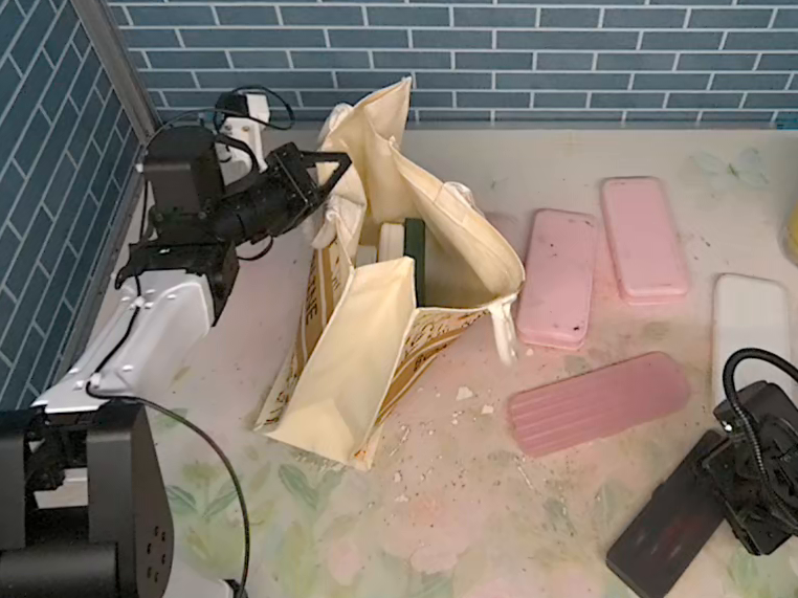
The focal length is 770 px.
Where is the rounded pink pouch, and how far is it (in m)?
(600, 400), 0.950 m
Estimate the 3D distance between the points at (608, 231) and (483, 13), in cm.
36.0
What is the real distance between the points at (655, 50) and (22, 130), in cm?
85.8
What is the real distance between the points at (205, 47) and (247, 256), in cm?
51.7
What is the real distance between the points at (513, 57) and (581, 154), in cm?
19.1
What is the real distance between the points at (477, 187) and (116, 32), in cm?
56.9
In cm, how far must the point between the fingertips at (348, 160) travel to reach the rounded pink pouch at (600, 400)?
42.4
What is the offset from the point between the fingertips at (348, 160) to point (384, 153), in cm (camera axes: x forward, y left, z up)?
-1.0, -4.2, 0.8
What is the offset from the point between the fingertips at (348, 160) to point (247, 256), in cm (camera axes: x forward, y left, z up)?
-8.1, 8.5, -9.8
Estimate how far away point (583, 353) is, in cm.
98.4
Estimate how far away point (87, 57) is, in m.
1.10
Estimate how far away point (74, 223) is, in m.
1.06
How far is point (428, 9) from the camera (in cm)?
110.2
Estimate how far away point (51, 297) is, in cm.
98.8
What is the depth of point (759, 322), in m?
1.00
